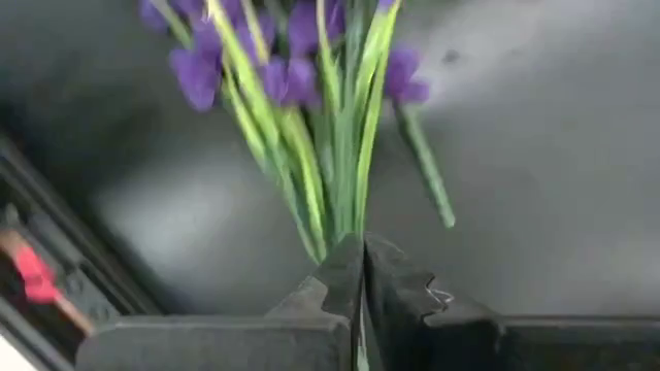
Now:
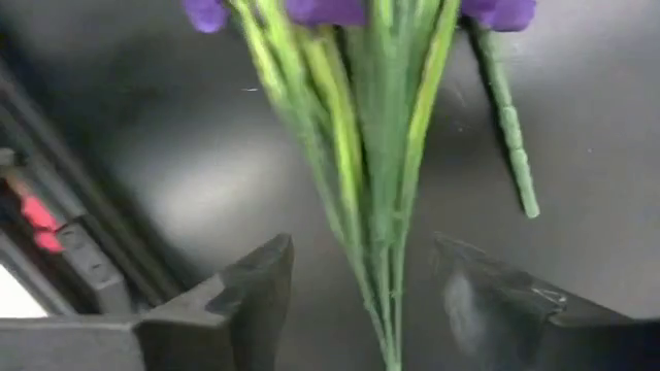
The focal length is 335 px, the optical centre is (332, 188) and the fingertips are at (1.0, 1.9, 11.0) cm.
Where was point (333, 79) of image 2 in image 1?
[301, 140]
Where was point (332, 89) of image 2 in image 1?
[300, 146]
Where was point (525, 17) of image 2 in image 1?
[425, 96]
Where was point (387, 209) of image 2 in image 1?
[345, 231]
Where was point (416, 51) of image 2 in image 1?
[356, 119]
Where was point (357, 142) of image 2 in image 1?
[319, 184]
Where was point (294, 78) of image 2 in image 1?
[271, 139]
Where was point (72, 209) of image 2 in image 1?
[72, 258]
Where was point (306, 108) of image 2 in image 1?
[281, 160]
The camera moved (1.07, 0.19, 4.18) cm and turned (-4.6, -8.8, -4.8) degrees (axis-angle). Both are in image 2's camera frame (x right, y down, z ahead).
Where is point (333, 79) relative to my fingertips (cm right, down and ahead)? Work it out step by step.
In image 1: (301, 140)
Lens distortion: small
With the camera's turn undone = (301, 140) rotated by (4.6, 8.8, 4.8) degrees = (358, 112)
Parallax in y = 112 - 79 = 33 px
Pixels from centre = 112 - 188 = -76 px
Depth = (focal length · move down - pixels from centre · move ahead) / parallax = (335 · 0.19 - (-76) · 4.18) / 33 = (63.65 - (-317.68)) / 33 = 381.33 / 33 = 11.6 cm
Right of the camera = (x - centre x) · depth / focal length = (333 - 332) · 11.6 / 335 = 0.0 cm
Down from the camera = (y - centre y) · depth / focal length = (79 - 188) · 11.6 / 335 = -3.8 cm
From the fingertips = (right, down, depth) - fingertips = (0.0, -3.8, 11.6) - (1.0, 1.9, 11.0) = (-1.0, -5.7, 0.6) cm
Is that point where the fingertips would close? no
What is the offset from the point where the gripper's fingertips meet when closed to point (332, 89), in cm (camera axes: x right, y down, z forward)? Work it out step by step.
In image 1: (300, 146)
Lens distortion: small
With the camera's turn undone = (300, 146) rotated by (4.6, 8.8, 4.8) degrees = (356, 118)
Parallax in y = 118 - 89 = 29 px
Pixels from centre = 118 - 188 = -70 px
Depth = (focal length · move down - pixels from centre · move ahead) / parallax = (335 · 0.19 - (-70) · 4.18) / 29 = (63.65 - (-292.6)) / 29 = 356.25 / 29 = 12.3 cm
Right of the camera = (x - centre x) · depth / focal length = (332 - 332) · 12.3 / 335 = 0.0 cm
Down from the camera = (y - centre y) · depth / focal length = (89 - 188) · 12.3 / 335 = -3.6 cm
From the fingertips = (right, down, depth) - fingertips = (0.0, -3.6, 12.3) - (1.0, 1.9, 11.0) = (-1.0, -5.5, 1.3) cm
Is that point where the fingertips would close? no
